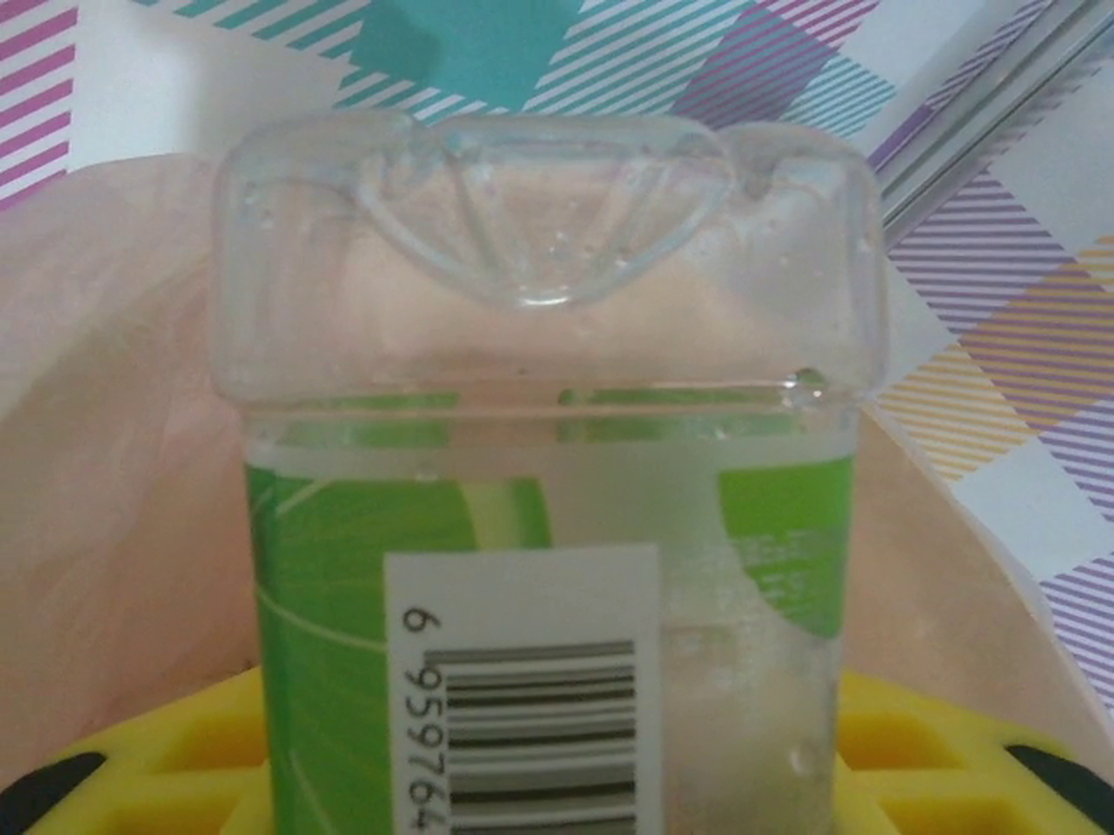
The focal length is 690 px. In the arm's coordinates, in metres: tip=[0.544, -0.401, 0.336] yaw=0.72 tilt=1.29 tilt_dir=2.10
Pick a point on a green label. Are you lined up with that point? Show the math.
Green label: pixel (549, 522)
Spot straight below the gripper: (552, 678)
Offset right in the image: about -0.027 m
Offset up in the image: about -0.010 m (measured parallel to the ground, though from here the point appears above the landing spot)
Image right, in the arm's axes = (cos(yaw), sin(yaw)) = (cos(0.72), sin(0.72)) = (0.752, 0.659)
Image up, in the arm's axes = (-sin(yaw), cos(yaw)) = (-0.659, 0.752)
Move = offset right * image right + offset up * image up = -0.027 * (0.752, 0.659) + (-0.010) * (-0.659, 0.752) = (-0.014, -0.025) m
New position = tip + move = (0.544, -0.401) + (-0.014, -0.025) = (0.530, -0.426) m
Length of the move = sqrt((-0.014)^2 + (-0.025)^2) = 0.029 m
Lined up (within 0.02 m)? 0.029 >= 0.02, so no
